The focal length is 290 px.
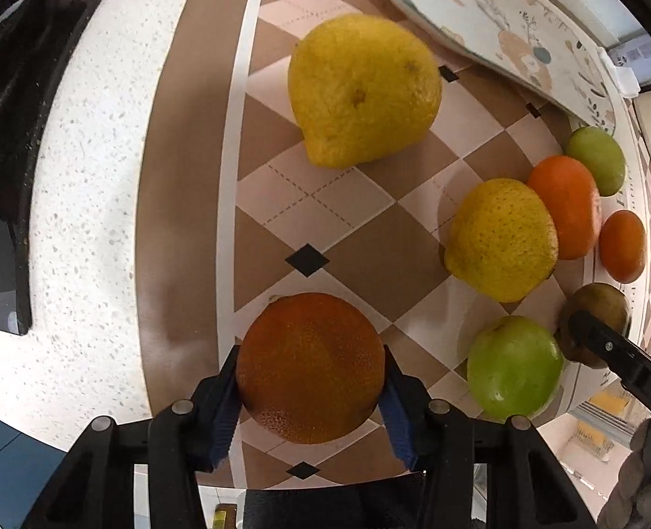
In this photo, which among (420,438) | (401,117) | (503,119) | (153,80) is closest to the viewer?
(420,438)

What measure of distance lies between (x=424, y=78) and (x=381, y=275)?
0.089 m

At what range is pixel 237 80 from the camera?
0.121 meters

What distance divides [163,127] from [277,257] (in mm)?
89

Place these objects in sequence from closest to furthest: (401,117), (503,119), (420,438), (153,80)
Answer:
(420,438)
(401,117)
(153,80)
(503,119)

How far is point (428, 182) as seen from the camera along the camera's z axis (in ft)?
0.453

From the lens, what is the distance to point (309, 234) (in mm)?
130

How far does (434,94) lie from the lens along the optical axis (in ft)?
0.277

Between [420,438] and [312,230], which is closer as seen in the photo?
[420,438]

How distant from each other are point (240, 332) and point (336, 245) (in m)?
0.059

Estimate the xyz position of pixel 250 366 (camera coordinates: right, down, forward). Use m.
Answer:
(-0.024, 0.033, 0.087)

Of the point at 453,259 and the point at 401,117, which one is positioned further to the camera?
the point at 453,259

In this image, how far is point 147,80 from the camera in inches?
4.42

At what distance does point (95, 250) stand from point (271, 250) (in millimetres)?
93

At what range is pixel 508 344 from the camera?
108mm

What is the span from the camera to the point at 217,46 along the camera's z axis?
0.386 feet

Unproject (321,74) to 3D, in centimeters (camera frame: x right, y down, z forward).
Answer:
(0.0, -5.9, 7.6)

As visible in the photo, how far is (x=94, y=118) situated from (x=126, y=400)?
16.0 centimetres

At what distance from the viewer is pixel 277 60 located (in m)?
0.123

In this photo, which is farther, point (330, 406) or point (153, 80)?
point (153, 80)

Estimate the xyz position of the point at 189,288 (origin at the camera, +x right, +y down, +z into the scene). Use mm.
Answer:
(-62, 11, 122)

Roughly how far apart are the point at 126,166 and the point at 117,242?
0.039 meters

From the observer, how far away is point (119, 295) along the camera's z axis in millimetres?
115
